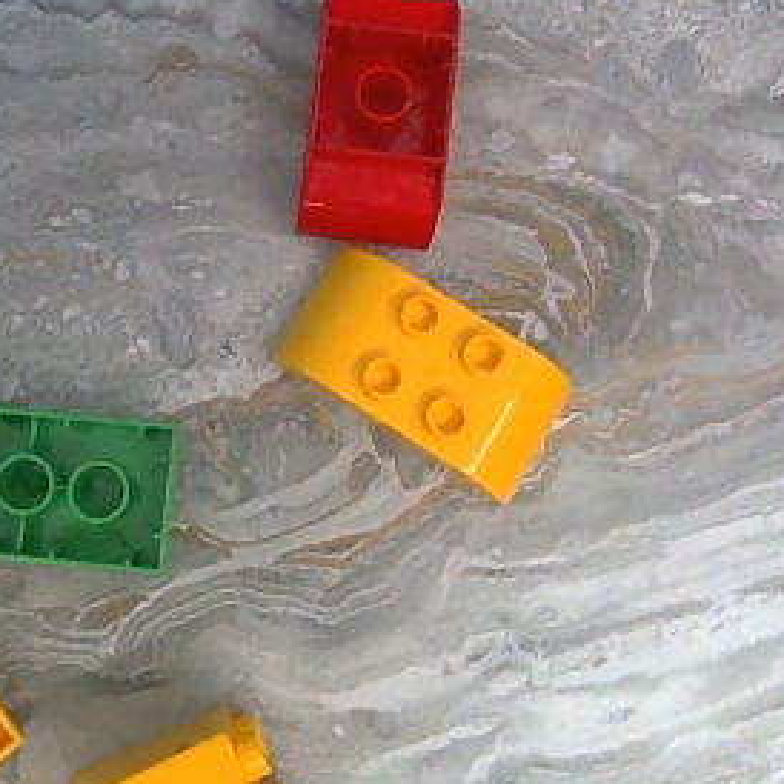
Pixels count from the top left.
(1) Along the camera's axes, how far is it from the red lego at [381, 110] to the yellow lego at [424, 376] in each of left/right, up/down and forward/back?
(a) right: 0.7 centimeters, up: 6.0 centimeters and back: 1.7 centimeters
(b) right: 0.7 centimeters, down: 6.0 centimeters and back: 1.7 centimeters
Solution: b
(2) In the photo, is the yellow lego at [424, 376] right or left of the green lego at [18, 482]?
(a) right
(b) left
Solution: a
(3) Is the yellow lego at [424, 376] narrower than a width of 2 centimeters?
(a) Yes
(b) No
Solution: b
